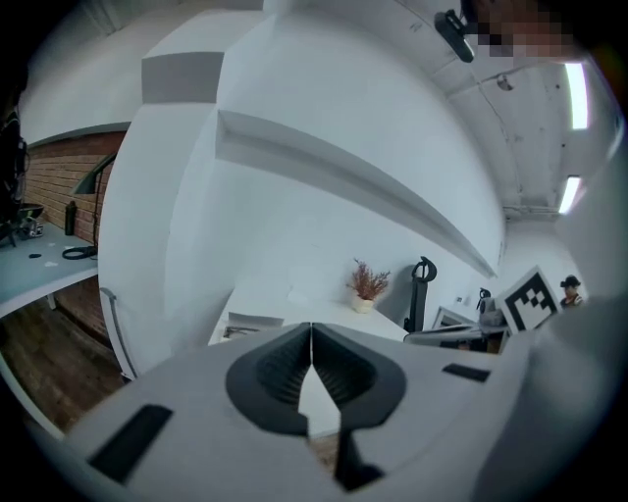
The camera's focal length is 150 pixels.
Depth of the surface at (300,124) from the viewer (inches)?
Roughly 19.0 in

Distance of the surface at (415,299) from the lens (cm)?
Roughly 73.1 cm

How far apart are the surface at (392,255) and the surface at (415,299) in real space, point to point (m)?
Roughly 0.316 m

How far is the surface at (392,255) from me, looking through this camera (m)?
Roughly 0.916 m

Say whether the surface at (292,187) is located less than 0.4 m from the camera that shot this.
No

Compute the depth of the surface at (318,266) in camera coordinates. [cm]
Roughly 75.4 cm

